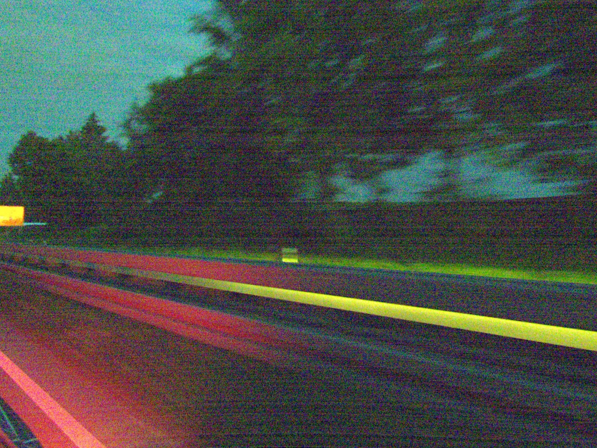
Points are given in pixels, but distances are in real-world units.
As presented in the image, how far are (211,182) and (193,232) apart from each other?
4.01 m

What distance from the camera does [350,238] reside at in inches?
759

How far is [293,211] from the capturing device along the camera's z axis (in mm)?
21799

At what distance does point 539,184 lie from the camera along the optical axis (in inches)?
605

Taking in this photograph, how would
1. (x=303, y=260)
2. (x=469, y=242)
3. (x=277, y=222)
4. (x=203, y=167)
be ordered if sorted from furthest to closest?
1. (x=203, y=167)
2. (x=277, y=222)
3. (x=303, y=260)
4. (x=469, y=242)

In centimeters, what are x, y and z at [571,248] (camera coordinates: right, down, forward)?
(976, 86, 1339)

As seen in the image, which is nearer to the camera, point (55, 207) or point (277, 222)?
point (277, 222)

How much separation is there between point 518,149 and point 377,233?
6.97 meters

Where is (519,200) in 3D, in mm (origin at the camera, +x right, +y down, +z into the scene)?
(10193, -1043, 17280)

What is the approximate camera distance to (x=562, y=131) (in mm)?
14158

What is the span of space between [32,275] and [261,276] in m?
8.07

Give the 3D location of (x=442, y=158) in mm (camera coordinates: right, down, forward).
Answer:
(6976, -3067, 18106)

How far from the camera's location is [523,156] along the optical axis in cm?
1421

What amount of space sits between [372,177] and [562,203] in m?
8.20

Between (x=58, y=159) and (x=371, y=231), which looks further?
(x=58, y=159)

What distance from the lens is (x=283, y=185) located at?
73.2 ft

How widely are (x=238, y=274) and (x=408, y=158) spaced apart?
1084 centimetres

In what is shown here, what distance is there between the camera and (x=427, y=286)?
38.0 feet

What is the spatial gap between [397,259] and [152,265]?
12.0 metres

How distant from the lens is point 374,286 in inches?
447

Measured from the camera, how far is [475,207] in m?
15.9

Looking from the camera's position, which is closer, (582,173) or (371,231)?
(582,173)

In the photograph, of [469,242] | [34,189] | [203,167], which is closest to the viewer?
[469,242]
